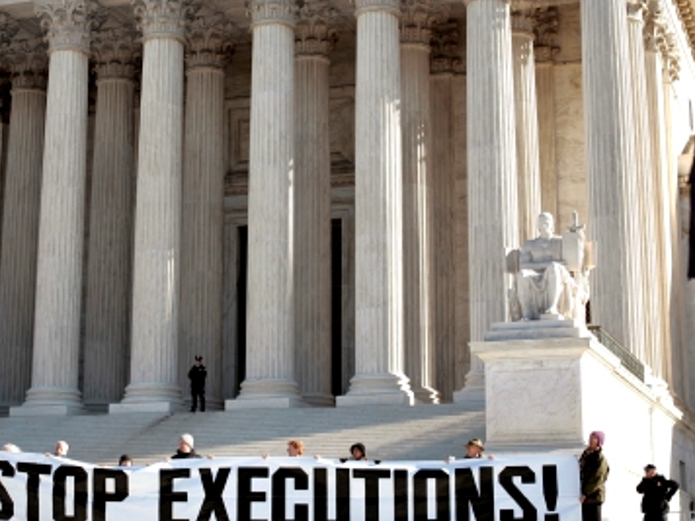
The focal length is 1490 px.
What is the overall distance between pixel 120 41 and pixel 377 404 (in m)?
14.4

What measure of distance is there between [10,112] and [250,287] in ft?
40.8

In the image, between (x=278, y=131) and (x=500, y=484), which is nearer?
(x=500, y=484)

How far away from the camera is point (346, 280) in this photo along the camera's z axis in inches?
1625

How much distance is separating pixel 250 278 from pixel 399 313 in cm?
369

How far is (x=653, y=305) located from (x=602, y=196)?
3.39m

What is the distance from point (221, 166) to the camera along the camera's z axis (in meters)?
41.7

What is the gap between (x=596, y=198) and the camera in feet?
109

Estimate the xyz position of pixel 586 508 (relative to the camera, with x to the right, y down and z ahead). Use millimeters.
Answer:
(3162, 3276, 20045)

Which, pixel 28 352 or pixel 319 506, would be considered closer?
pixel 319 506

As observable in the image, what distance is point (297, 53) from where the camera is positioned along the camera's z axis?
39.8 m

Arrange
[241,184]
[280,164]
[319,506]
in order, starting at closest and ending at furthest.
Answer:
[319,506] → [280,164] → [241,184]

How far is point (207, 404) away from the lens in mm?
40321

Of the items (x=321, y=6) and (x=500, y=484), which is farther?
(x=321, y=6)

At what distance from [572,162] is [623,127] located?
286 inches

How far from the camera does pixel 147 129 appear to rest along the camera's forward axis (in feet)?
121

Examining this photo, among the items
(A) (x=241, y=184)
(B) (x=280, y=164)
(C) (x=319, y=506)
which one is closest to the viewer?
(C) (x=319, y=506)

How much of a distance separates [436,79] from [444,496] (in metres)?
23.7

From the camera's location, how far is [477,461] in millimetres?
18835

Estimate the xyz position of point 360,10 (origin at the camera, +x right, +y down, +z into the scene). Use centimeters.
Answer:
(31, -599, 3547)

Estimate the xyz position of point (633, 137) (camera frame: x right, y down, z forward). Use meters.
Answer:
(6.45, -2.78, 33.73)

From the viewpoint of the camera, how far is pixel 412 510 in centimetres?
1858

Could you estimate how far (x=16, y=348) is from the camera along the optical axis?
4136cm
